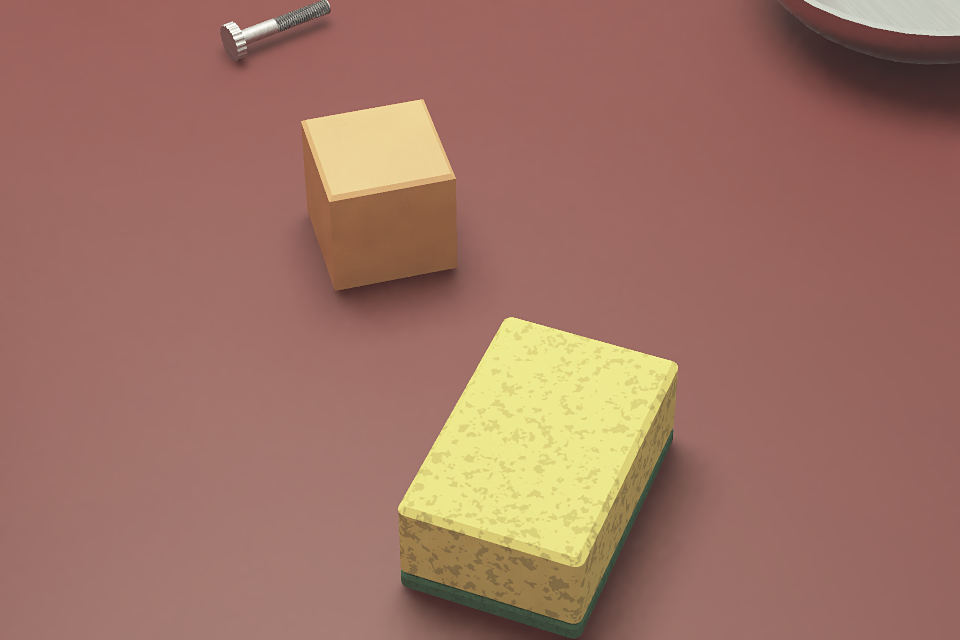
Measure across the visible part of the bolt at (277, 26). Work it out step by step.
True size ≈ 4.5 cm
Edges: (223, 44), (330, 9)
Size in the image = sqrt((330 - 223)^2 + (44 - 9)^2) = 113 px
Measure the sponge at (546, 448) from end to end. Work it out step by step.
True size ≈ 9.5 cm
Edges: (472, 607), (598, 341)
Size in the image = sqrt((598 - 472)^2 + (607 - 341)^2) = 294 px
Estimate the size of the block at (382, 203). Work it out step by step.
True size ≈ 5.9 cm
Edges: (365, 109), (397, 278)
Size in the image = sqrt((397 - 365)^2 + (278 - 109)^2) = 172 px
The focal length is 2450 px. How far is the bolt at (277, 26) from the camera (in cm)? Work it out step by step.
Depth = focal length * true size / size in the image = 2450 * 4.5 / 113 = 97.6 cm
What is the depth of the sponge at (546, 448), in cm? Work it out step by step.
Depth = focal length * true size / size in the image = 2450 * 9.5 / 294 = 79.2 cm
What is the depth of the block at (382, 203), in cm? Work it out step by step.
Depth = focal length * true size / size in the image = 2450 * 5.9 / 172 = 84.0 cm
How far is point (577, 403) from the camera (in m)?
0.750
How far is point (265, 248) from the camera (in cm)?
85.4
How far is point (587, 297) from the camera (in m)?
0.836
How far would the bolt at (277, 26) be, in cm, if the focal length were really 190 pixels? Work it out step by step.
Depth = focal length * true size / size in the image = 190 * 4.5 / 113 = 7.6 cm
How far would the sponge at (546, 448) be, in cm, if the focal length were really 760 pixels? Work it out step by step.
Depth = focal length * true size / size in the image = 760 * 9.5 / 294 = 24.6 cm
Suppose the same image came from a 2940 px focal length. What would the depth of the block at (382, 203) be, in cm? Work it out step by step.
Depth = focal length * true size / size in the image = 2940 * 5.9 / 172 = 100.8 cm
